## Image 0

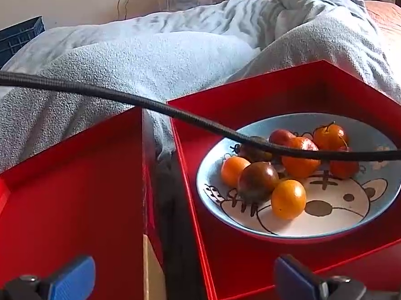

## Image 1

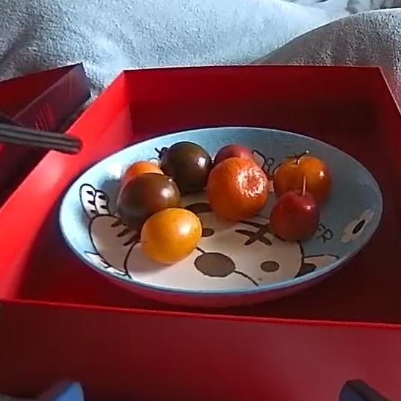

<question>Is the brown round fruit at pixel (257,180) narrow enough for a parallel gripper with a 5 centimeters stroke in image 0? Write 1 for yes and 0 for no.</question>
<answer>1</answer>
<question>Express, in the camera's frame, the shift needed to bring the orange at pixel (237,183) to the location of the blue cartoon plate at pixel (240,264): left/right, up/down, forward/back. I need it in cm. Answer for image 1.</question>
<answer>right: 0.1, down: 5.2 and back: 2.3</answer>
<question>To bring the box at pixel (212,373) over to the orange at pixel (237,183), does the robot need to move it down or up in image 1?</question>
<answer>up</answer>
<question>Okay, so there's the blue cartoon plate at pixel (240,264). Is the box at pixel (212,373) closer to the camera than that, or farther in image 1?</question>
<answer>closer</answer>
